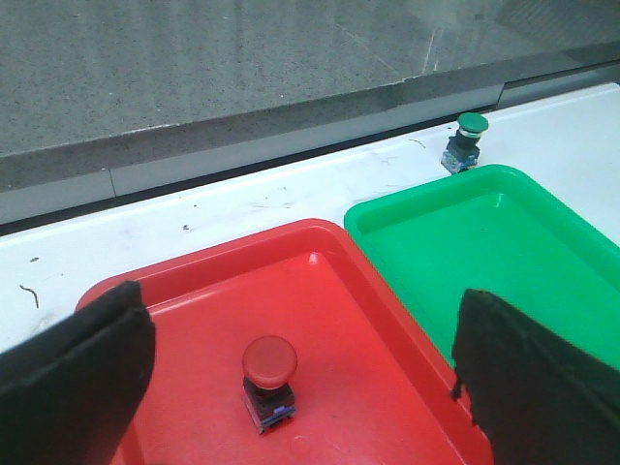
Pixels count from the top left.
The z-distance from the camera to the spot at pixel (187,150) is 52.6 cm.
From where the picture was taken, the spot at pixel (603,426) is about 6.5 cm away.
The distance from the camera to the spot at pixel (374,24) exceeds that to the spot at pixel (76,144) by 28.3 cm.
The depth of the spot at pixel (367,120) is 64.6 cm.
